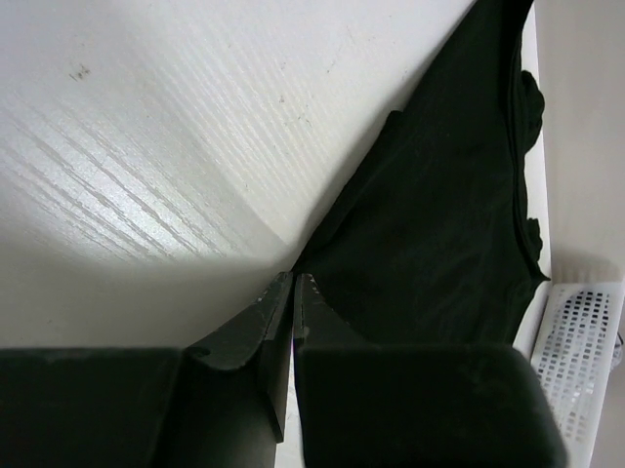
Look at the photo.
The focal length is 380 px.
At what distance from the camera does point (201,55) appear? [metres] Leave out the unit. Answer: 0.112
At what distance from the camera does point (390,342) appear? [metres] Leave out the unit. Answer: 0.214
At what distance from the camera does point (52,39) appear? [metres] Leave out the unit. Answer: 0.084
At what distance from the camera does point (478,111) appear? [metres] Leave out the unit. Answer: 0.280
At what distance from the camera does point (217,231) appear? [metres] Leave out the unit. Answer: 0.126
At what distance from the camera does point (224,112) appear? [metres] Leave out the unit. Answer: 0.121
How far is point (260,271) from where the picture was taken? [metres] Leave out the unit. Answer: 0.143
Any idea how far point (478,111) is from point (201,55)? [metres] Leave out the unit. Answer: 0.234
